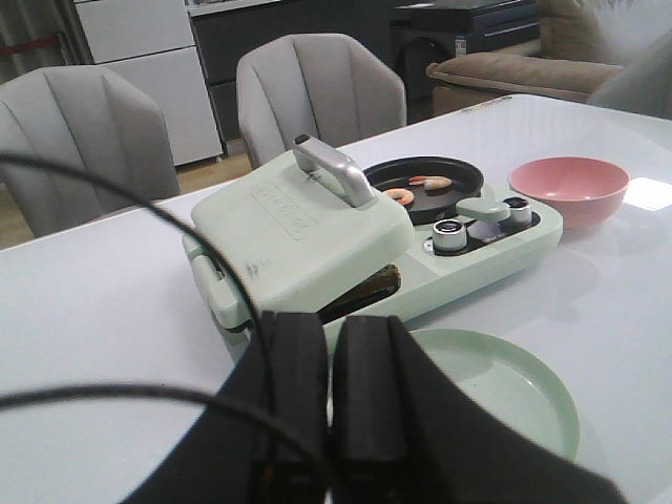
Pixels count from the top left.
**Question:** From the camera, how far is the point at [585, 140]?
**Answer:** It's roughly 0.877 m from the lens.

**Question:** closer one? the point at [635, 332] / the point at [224, 200]
**Answer:** The closer one is the point at [635, 332].

**Question:** How far does the camera sit from the point at [507, 26]?
**Answer:** It's roughly 2.088 m from the lens.

**Question:** quick q: the point at [104, 414] under 0.2 m from the cam? Answer yes or no.
**Answer:** No

**Question:** At what distance from the camera does the point at [159, 34] appear?
**Answer:** Maybe 3.004 m.

**Question:** Tell me the distance between the camera and the point at [425, 32].
**Answer:** Approximately 2.282 m.

